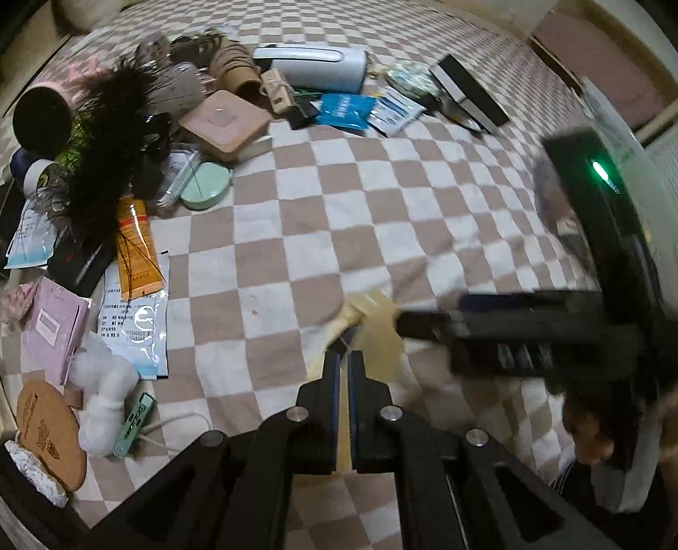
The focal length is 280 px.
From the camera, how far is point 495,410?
19.8 centimetres

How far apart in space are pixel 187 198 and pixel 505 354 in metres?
0.247

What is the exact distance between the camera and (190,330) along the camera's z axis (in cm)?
17.6

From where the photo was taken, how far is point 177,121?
0.649 feet

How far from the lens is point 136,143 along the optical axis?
0.152m

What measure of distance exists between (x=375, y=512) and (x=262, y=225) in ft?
0.807

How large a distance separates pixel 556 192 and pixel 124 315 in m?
0.519

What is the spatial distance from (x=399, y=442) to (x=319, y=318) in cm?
14.0

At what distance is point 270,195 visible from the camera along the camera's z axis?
0.755 feet

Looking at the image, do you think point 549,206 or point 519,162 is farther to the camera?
point 519,162

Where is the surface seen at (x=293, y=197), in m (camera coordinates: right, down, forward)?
(-0.040, -0.068, 0.233)

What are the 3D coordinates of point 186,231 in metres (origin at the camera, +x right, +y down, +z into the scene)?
(-0.128, -0.038, 0.203)

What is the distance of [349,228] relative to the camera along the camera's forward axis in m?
0.231

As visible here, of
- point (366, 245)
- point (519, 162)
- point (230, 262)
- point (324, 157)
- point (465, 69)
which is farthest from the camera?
point (519, 162)

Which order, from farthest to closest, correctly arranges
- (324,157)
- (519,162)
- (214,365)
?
1. (519,162)
2. (324,157)
3. (214,365)

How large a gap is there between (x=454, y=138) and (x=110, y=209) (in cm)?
39.5

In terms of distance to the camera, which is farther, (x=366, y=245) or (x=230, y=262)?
(x=366, y=245)

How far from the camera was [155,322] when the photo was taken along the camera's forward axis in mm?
168

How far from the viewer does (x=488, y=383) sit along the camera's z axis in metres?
0.206

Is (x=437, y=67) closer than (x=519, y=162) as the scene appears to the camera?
Yes

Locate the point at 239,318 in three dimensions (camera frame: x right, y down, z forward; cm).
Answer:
(-7.2, 3.1, 18.7)

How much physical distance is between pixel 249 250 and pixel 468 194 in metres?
0.240

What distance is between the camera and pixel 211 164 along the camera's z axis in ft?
0.725
